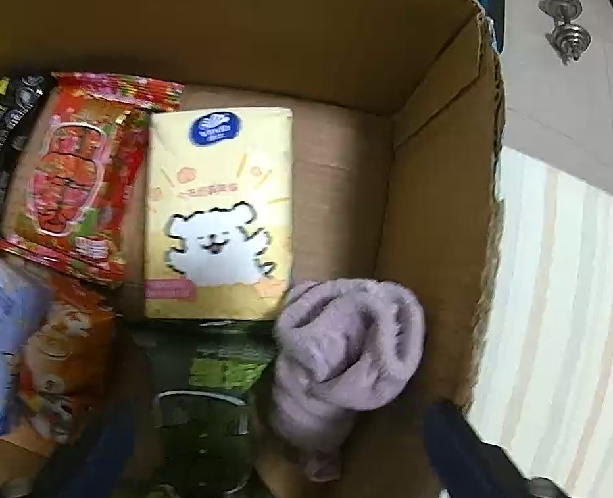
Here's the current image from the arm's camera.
Prompt: Which is the more faraway one, pixel (427, 260) or pixel (120, 444)?
Response: Pixel (427, 260)

Prompt: Which is the more faraway one, pixel (540, 337) or pixel (1, 222)?
Response: Pixel (540, 337)

Prompt: Q: distance between pixel (540, 337) and pixel (120, 444)?
Response: Around 9.9 inches

Prompt: What's the range from the camera to pixel (569, 482)?
Response: Around 9.0 inches

Prompt: Tell me the distance from the viewpoint to pixel (339, 225).
Response: Around 8.5 inches

